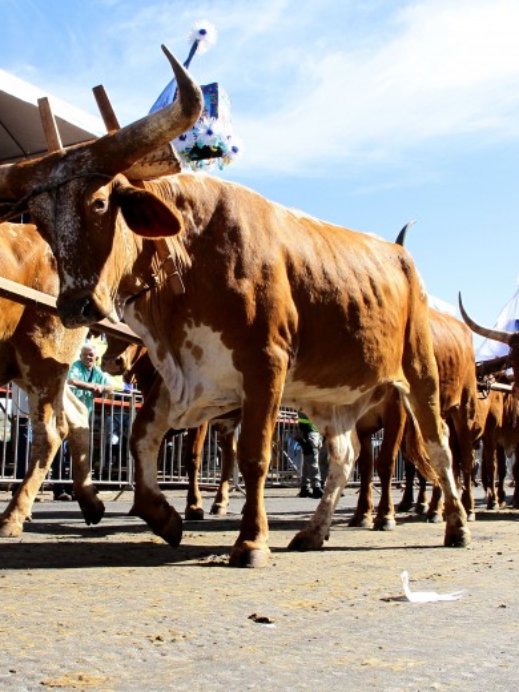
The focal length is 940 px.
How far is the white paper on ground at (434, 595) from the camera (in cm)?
411.3
